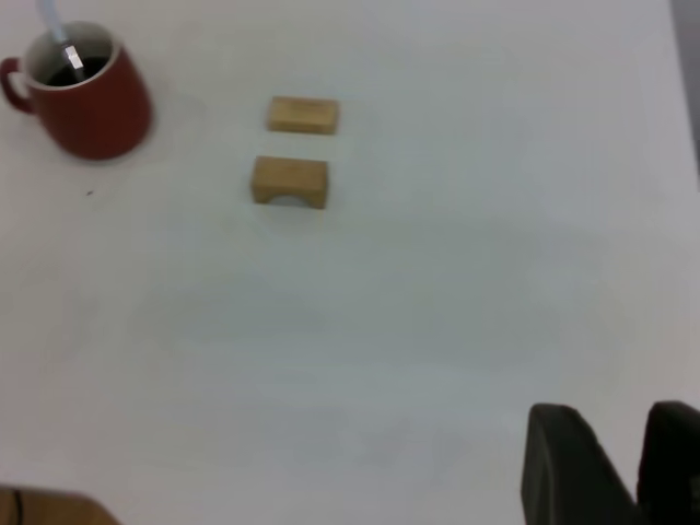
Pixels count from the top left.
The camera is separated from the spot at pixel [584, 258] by 20.8 inches.
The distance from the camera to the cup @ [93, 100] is 20.5 inches.
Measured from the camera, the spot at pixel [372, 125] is 23.5 inches away.
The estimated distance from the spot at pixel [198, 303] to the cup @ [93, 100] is 7.0 inches.
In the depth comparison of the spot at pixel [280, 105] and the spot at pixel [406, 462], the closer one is the spot at pixel [406, 462].
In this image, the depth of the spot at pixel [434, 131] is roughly 23.3 inches.
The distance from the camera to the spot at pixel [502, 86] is 24.3 inches.
